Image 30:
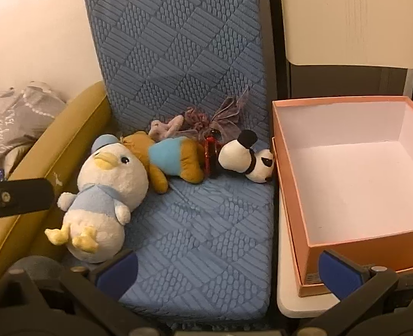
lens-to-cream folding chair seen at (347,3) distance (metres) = 0.425
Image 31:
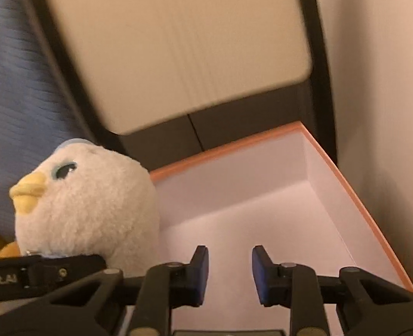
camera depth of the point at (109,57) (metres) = 0.321
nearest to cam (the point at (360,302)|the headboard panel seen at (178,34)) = point at (360,302)
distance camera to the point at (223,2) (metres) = 0.309
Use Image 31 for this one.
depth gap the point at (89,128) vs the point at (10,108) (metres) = 0.065
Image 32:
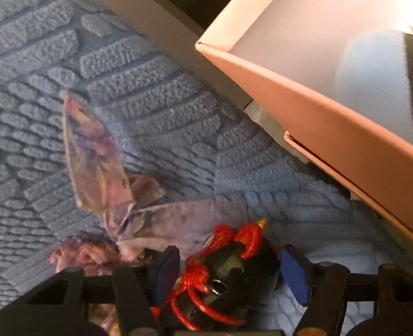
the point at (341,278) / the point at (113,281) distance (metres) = 0.073
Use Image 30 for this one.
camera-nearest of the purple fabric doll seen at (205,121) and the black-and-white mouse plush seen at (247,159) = black-and-white mouse plush
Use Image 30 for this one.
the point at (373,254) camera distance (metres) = 0.263
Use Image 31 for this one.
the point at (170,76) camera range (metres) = 0.345
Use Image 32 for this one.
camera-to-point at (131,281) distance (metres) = 0.083
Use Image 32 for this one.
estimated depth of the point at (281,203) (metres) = 0.164
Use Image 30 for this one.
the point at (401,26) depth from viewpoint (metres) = 0.430
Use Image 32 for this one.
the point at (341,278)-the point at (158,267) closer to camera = point at (341,278)
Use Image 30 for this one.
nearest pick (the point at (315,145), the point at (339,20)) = point at (339,20)
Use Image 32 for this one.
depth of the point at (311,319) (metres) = 0.060
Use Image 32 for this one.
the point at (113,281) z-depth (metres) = 0.083
